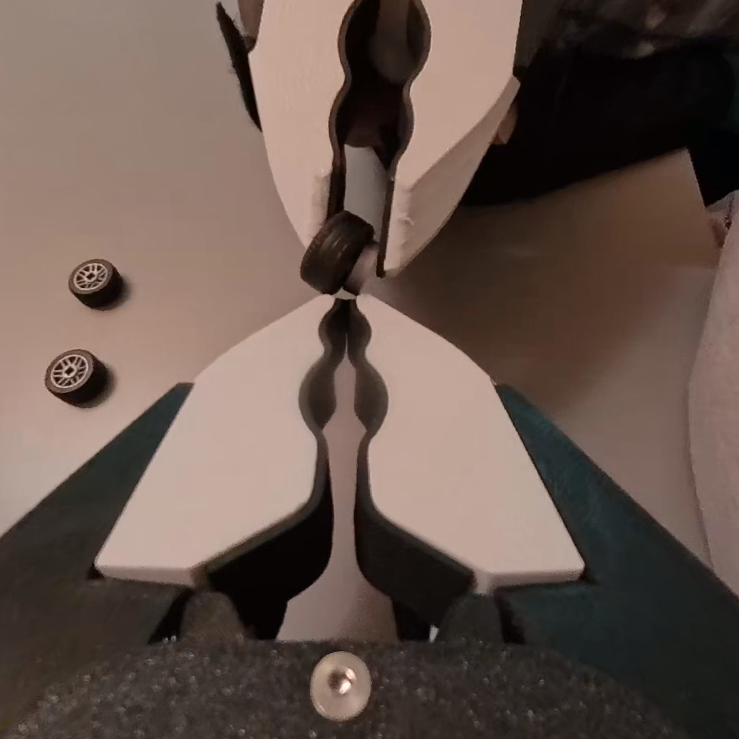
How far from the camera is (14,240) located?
0.780 feet

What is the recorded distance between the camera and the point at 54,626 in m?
0.06

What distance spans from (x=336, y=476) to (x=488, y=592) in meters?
0.12

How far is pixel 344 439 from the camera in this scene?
0.627ft

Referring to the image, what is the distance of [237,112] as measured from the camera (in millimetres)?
275

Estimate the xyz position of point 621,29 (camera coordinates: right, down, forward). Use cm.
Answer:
(12.1, -16.5, 23.9)

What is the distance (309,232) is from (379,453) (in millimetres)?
63

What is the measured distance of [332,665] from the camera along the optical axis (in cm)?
5.3

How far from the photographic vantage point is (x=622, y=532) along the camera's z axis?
72mm

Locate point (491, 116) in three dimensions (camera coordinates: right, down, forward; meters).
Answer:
(0.029, -0.061, 0.119)

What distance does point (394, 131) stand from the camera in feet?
0.63

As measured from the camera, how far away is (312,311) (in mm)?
115

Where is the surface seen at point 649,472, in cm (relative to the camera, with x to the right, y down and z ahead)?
(9.8, 3.6, 18.5)

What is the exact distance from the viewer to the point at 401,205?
0.384 feet
